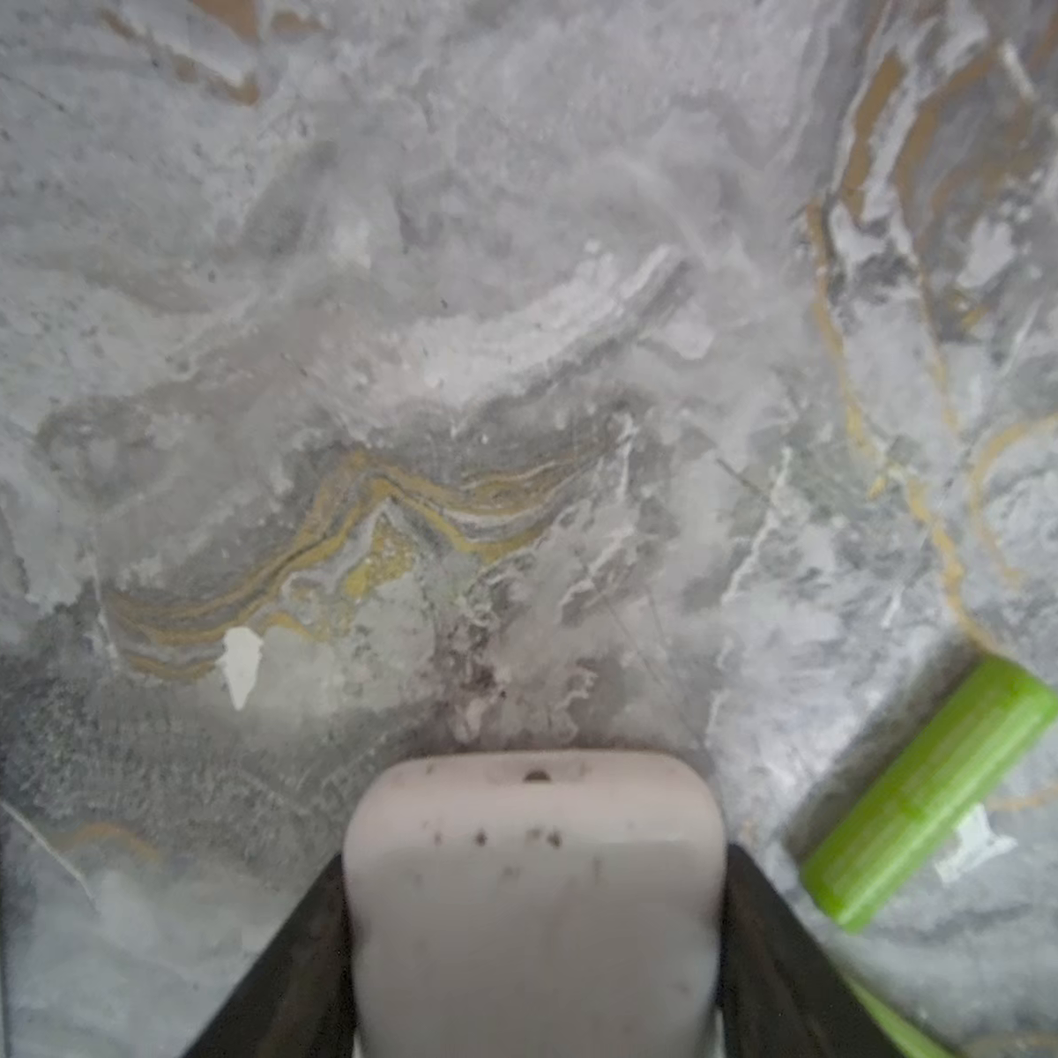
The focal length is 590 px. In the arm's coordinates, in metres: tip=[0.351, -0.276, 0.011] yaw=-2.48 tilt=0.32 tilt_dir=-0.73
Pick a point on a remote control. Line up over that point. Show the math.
Remote control: at (536, 897)
Where the gripper would land: (529, 889)
Gap right in the picture ≈ 0.002 m
Gap up in the picture ≈ 0.010 m
Picture right, in the arm's axes = (cos(yaw), sin(yaw)) = (cos(-2.48), sin(-2.48)) = (-0.789, -0.614)
Picture up, in the arm's axes = (-sin(yaw), cos(yaw)) = (0.614, -0.789)
Move = gap right · picture right + gap up · picture up = 0.002 · (-0.789, -0.614) + 0.010 · (0.614, -0.789) = (0.005, -0.009) m
Target = tip + move = (0.351, -0.276) + (0.005, -0.009) = (0.356, -0.285) m
Distance to move = √(0.005² + (-0.009)²) = 0.010 m
Already lined up (within 0.02 m)? 0.010 < 0.02, so yes
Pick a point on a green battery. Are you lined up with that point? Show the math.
Green battery: at (930, 792)
Where the gripper would land: (529, 889)
Gap right in the picture ≈ 0.057 m
Gap up in the picture ≈ 0.019 m
Picture right, in the arm's axes = (cos(yaw), sin(yaw)) = (cos(-2.48), sin(-2.48)) = (-0.789, -0.614)
Picture up, in the arm's axes = (-sin(yaw), cos(yaw)) = (0.614, -0.789)
Move = gap right · picture right + gap up · picture up = 0.057 · (-0.789, -0.614) + 0.019 · (0.614, -0.789) = (-0.033, -0.050) m
Target = tip + move = (0.351, -0.276) + (-0.033, -0.050) = (0.318, -0.326) m
Distance to move = √((-0.033)² + (-0.050)²) = 0.060 m
Lined up (within 0.02 m)? 0.060 ≥ 0.02, so no
